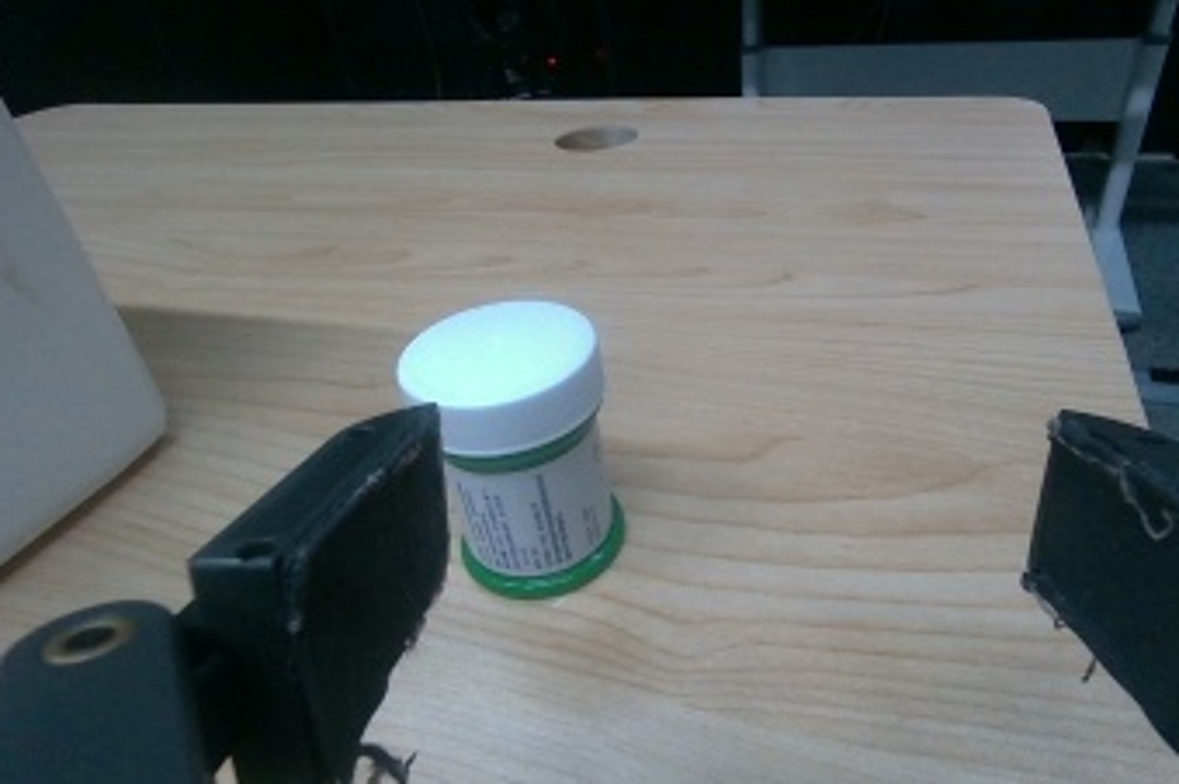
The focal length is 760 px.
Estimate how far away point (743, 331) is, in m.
0.256
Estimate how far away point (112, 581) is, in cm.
18.4
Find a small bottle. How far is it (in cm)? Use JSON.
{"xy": [504, 365], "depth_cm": 14.8}
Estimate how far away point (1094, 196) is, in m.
1.559
